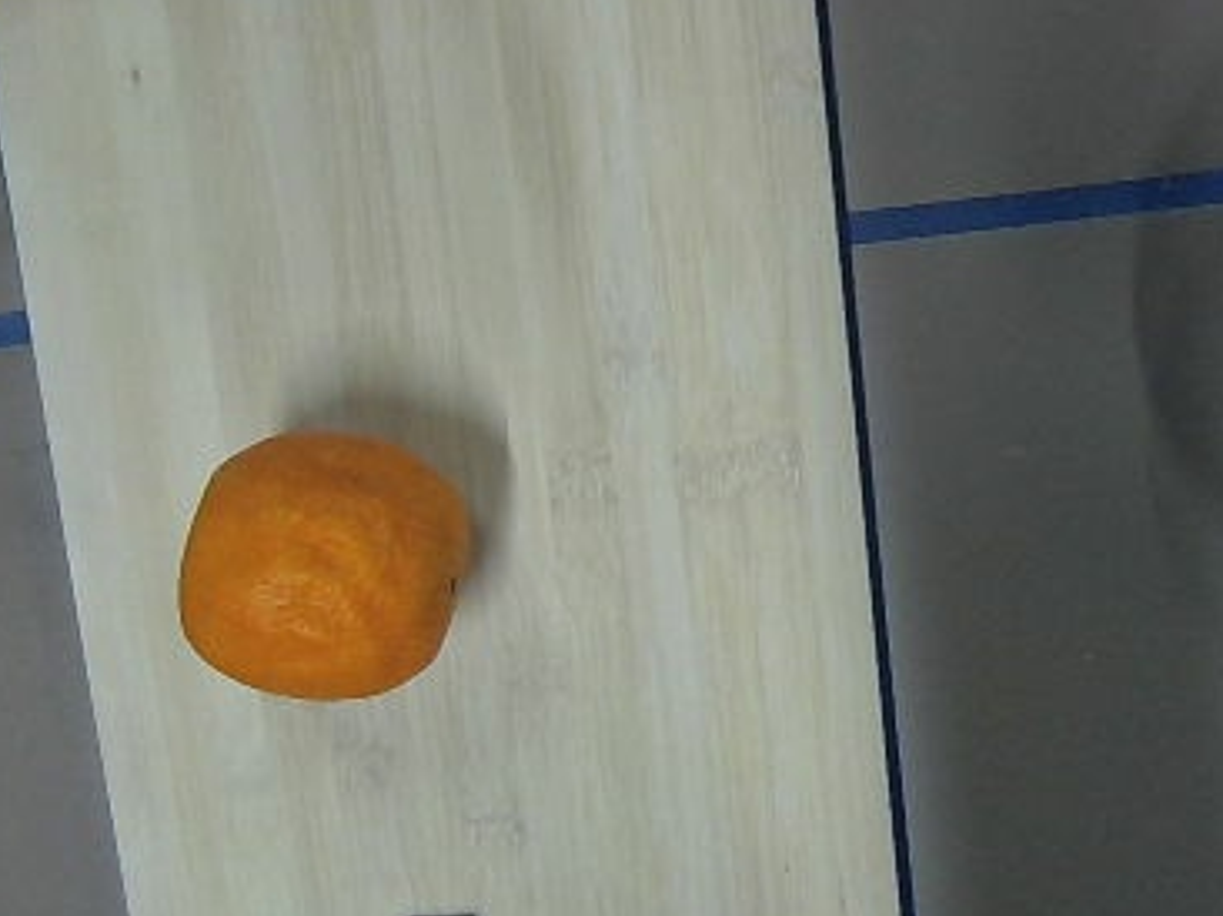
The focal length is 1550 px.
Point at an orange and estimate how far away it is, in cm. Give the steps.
Location: (322, 563)
Edges: (187, 536), (454, 595)
Span in pixels = sqrt((454 - 187)^2 + (595 - 536)^2) = 273 px
Actual span ≈ 7.1 cm
Distance = focal length * actual span / span in pixels = 1550 * 7.1 / 273 = 40.3 cm
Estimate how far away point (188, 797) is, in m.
0.486
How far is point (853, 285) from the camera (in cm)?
46.8
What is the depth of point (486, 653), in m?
0.479
